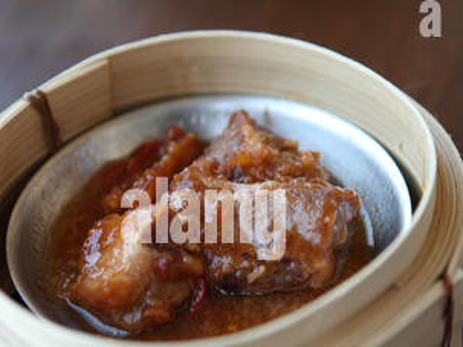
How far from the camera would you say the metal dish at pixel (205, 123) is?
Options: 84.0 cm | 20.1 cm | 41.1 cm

41.1 cm

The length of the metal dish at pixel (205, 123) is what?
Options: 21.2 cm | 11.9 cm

11.9 cm

